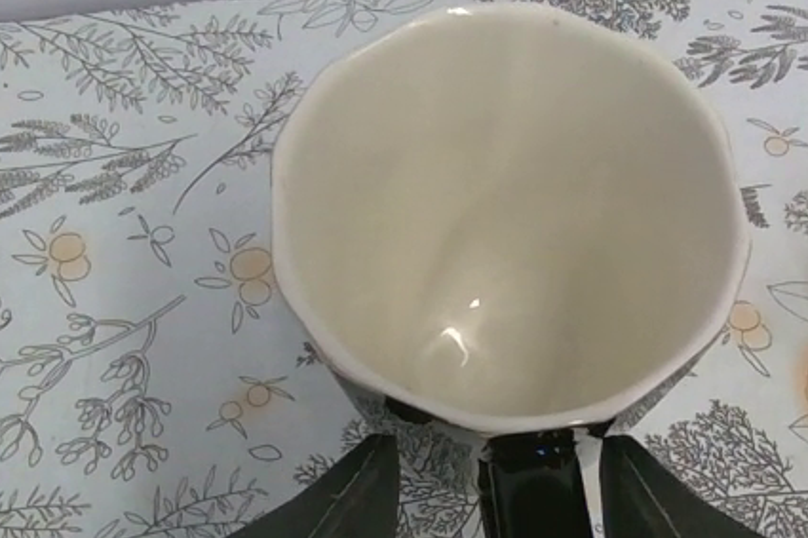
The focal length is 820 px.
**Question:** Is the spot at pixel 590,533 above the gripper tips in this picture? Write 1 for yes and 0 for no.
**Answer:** 0

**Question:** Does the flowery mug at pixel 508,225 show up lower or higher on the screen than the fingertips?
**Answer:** higher

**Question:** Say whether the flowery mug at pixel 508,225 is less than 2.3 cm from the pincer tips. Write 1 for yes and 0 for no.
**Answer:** 0

